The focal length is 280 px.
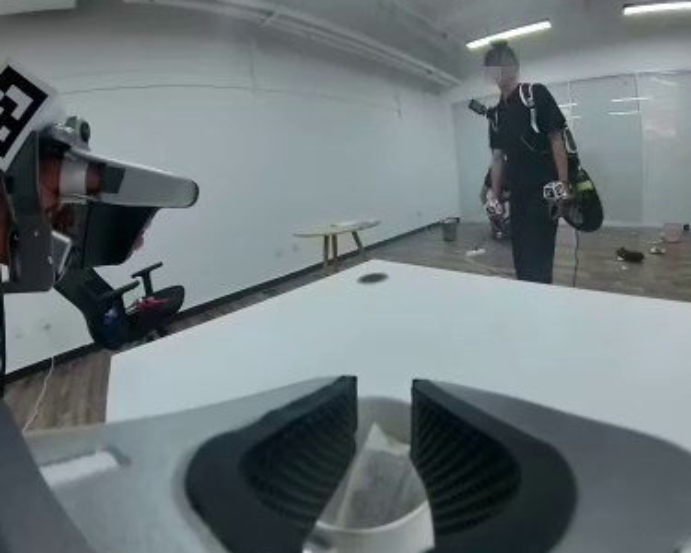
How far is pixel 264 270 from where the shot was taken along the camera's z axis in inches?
113.42

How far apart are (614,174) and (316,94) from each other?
13.895 ft

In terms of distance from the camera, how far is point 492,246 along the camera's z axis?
3105mm

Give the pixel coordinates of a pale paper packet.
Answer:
(378, 469)

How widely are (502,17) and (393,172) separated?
3.039m

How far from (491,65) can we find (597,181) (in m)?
3.444

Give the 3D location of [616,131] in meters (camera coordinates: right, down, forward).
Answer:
(3.731, -1.981, 2.518)

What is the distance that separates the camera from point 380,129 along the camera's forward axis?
3.591 metres

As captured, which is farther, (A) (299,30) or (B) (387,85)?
(B) (387,85)

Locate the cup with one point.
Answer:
[382,541]

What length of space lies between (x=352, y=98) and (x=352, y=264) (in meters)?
2.157

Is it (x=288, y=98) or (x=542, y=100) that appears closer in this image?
(x=542, y=100)

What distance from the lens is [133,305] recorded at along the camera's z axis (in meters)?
1.565

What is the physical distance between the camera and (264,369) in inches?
12.94

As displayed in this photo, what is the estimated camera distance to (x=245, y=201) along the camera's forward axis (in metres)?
2.646

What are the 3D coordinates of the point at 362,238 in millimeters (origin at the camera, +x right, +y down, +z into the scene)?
(215, -498, 3674)

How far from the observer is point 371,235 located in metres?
3.777

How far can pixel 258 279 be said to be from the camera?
2.861m

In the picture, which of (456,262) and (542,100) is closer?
(542,100)
